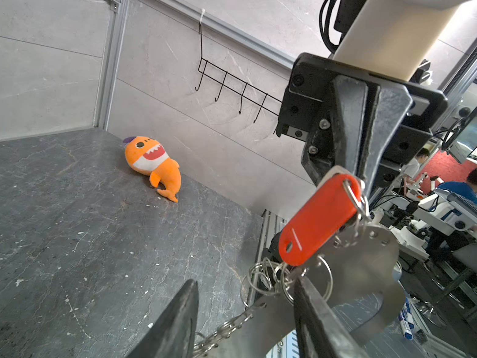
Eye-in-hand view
The lateral shift required before the jaws line up with the red tag located at (319, 219) is 3.4cm to the right.
The gripper-frame vertical offset from the gripper line to the red tag located at (319, 219) comes out to 2.9cm up.
The forward offset of the red tag located at (319, 219) from the gripper's fingertips along the gripper's pointing direction is 1.3cm.
